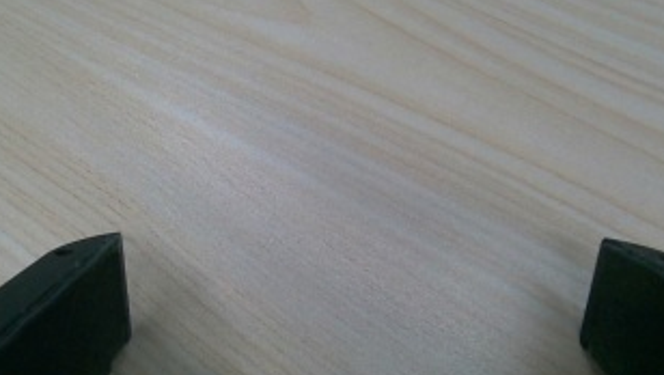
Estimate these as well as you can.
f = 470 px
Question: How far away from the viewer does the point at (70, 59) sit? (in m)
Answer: 0.131 metres.

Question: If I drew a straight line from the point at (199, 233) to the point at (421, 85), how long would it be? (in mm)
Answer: 72 millimetres.

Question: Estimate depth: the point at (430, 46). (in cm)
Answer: 14.0 centimetres.

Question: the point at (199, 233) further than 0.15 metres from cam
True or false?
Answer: False.

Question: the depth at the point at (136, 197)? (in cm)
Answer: 11.0 centimetres.

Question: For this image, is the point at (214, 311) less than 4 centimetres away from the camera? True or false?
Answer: False.

